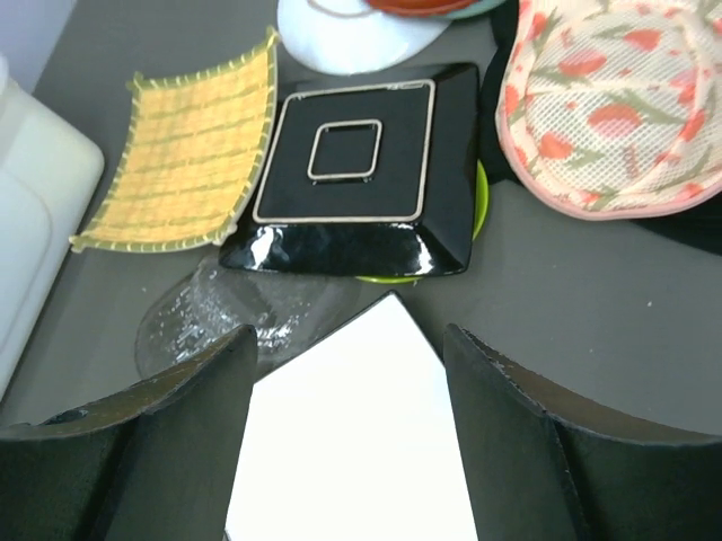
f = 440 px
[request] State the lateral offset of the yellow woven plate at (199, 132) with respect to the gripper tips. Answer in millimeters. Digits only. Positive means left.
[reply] 164
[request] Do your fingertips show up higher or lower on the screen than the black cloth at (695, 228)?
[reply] lower
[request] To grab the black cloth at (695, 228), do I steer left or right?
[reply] right
